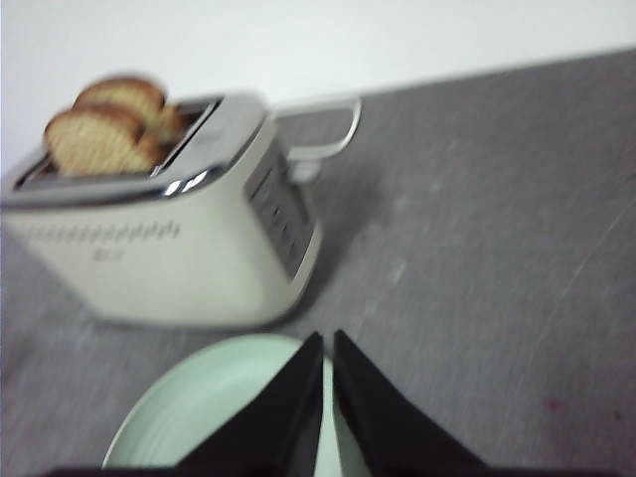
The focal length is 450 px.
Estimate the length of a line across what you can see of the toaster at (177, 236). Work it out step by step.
True span ~ 20.6 cm
Edges: (175, 324), (182, 101)
Span in pixels = sqrt((182 - 175)**2 + (324 - 101)**2) = 223 px
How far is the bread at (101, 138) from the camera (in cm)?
35.8
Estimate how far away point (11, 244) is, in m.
0.68
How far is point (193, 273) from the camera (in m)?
0.36
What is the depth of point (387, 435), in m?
0.07
